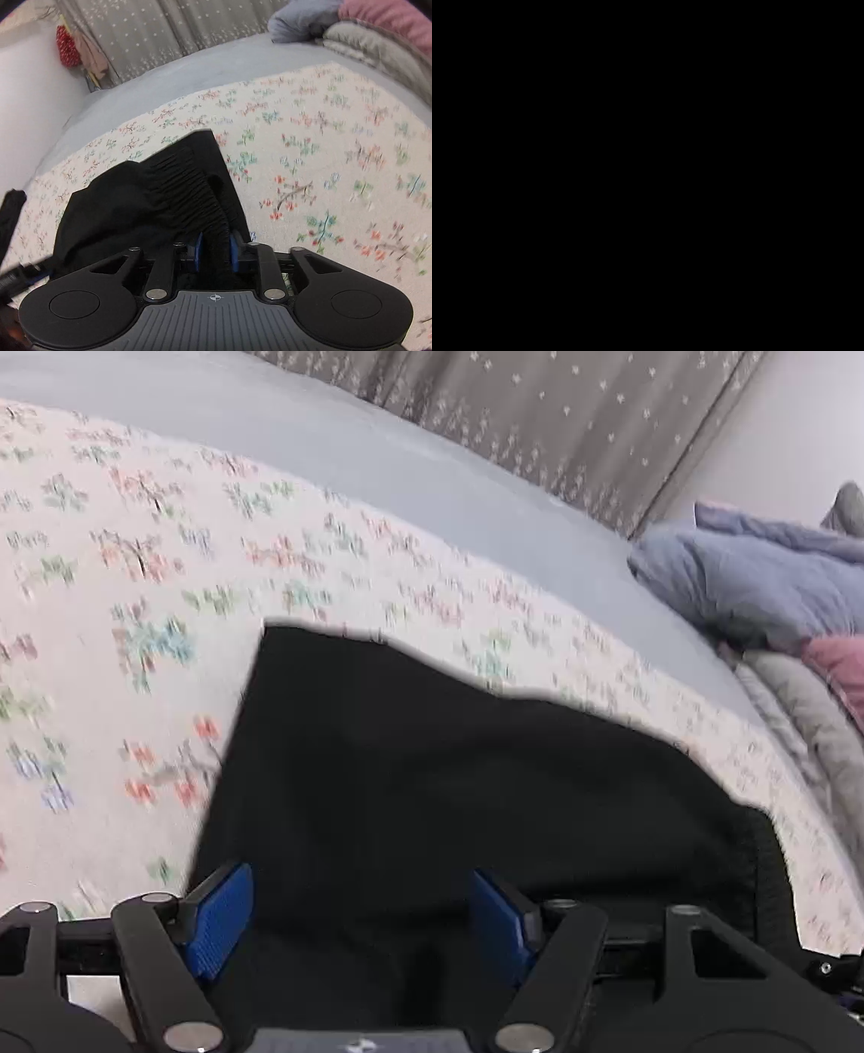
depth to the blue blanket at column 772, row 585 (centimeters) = 82
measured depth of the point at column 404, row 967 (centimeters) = 15
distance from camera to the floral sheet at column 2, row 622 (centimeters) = 18
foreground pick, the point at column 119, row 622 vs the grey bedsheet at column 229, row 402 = point at column 119, row 622
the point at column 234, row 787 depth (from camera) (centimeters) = 18
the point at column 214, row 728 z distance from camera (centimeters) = 21
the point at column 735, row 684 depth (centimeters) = 78
